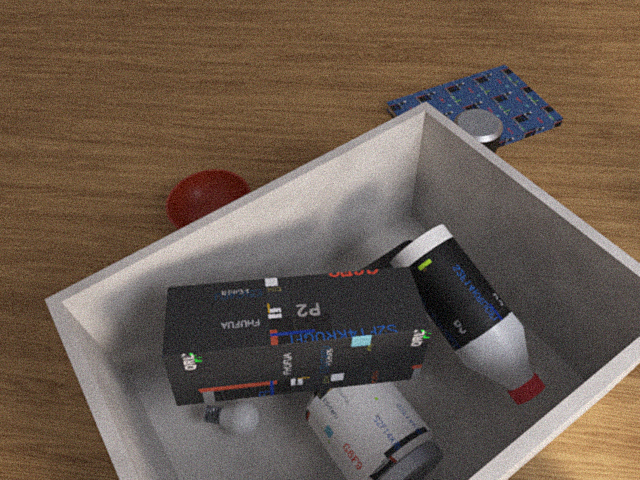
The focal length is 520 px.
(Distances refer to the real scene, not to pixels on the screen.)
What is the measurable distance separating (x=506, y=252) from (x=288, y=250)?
225mm

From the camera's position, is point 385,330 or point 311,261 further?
point 311,261

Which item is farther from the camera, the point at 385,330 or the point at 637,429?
the point at 637,429

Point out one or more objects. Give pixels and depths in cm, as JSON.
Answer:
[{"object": "bulb", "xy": [233, 417], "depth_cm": 49.1}, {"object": "bowl", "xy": [203, 195], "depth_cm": 69.4}]

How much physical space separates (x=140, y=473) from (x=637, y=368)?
482mm

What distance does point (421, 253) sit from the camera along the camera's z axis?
0.471 meters

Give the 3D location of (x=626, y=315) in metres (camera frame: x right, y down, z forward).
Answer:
(0.255, 0.063, 0.435)

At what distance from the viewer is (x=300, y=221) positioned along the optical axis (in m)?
0.533

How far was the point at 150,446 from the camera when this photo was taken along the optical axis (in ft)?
1.443

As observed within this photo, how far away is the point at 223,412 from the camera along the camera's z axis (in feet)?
1.636

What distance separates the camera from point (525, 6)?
94.6 centimetres

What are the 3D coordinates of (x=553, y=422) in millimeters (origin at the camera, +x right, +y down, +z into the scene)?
(153, 119, 341)

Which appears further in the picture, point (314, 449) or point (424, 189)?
point (424, 189)

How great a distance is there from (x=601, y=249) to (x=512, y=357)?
115 millimetres

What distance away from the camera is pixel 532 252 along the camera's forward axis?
498mm

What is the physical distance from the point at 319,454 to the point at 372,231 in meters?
0.263

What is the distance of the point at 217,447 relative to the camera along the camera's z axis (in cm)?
50.5

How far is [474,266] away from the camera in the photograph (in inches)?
18.81
